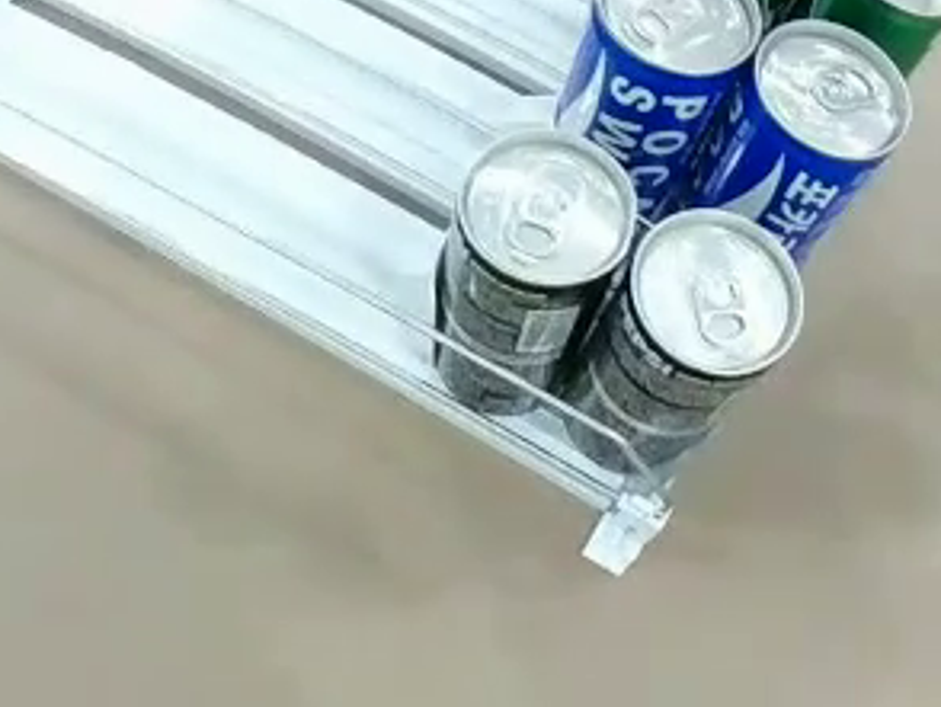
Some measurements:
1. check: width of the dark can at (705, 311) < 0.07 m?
yes
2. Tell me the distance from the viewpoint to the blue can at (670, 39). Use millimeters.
Roughly 321 mm.
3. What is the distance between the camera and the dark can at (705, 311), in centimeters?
It's 32.1 cm away.
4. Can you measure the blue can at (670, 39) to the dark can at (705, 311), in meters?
Roughly 0.085 m in a straight line.
